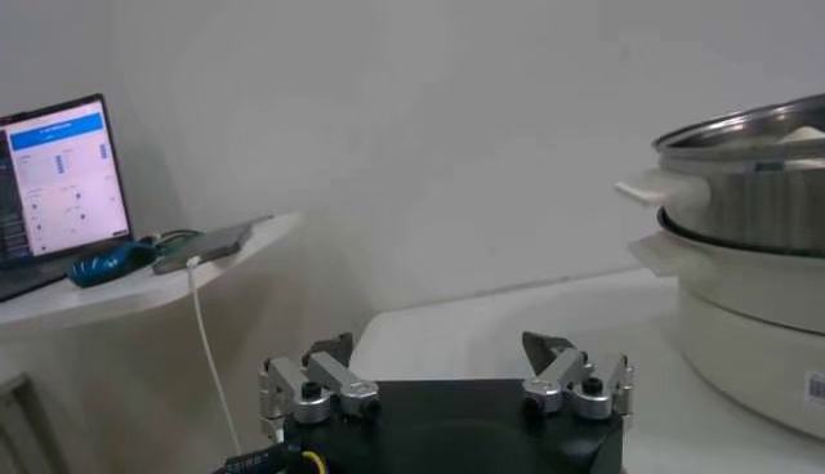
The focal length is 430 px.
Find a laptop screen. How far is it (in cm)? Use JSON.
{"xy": [52, 174], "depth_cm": 68.4}
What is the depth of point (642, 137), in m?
0.620
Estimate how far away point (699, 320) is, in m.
0.366
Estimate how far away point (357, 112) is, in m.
0.678
